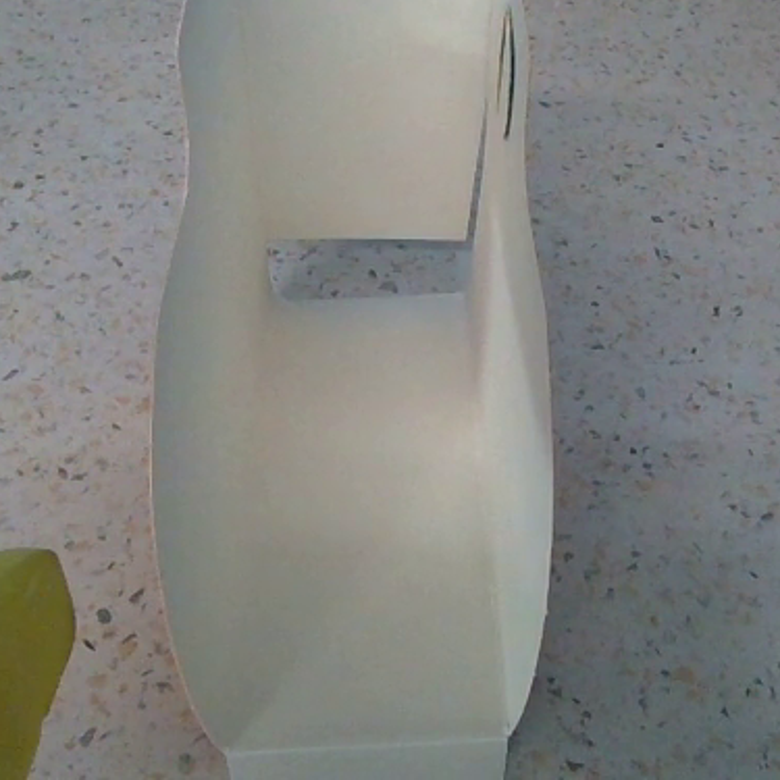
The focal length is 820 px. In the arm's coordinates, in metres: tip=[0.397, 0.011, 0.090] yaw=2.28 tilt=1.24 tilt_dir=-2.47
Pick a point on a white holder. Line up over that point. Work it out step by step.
White holder: pixel (352, 469)
Where the gripper would land: (426, 772)
Offset right in the picture ≈ -0.019 m
Offset up in the picture ≈ 0.064 m
Picture right, in the arm's axes = (cos(yaw), sin(yaw)) = (cos(2.28), sin(2.28)) = (-0.651, 0.759)
Picture up, in the arm's axes = (-sin(yaw), cos(yaw)) = (-0.759, -0.651)
Move = offset right × picture right + offset up × picture up = -0.019 × (-0.651, 0.759) + 0.064 × (-0.759, -0.651) = (-0.036, -0.056) m
Target = tip + move = (0.397, 0.011) + (-0.036, -0.056) = (0.361, -0.045) m
Distance to move = √((-0.036)² + (-0.056)²) = 0.067 m
Lined up already (within 0.02 m)? 0.067 ≥ 0.02, so no
